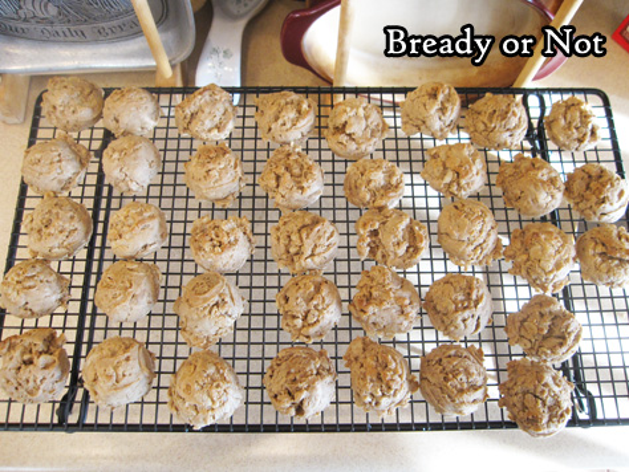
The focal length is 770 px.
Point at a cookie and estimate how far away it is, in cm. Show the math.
Position in the image: (205, 390)
Opposite edges: (183, 420), (224, 361)
Size in pixels = √((224 − 183)² + (420 − 361)²) = 72 px
Actual size ≈ 4.6 cm
Depth = focal length × actual size / size in pixels = 770 × 4.6 / 72 = 49.2 cm
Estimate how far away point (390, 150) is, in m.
0.57
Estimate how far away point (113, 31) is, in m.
0.61
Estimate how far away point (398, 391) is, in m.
0.48
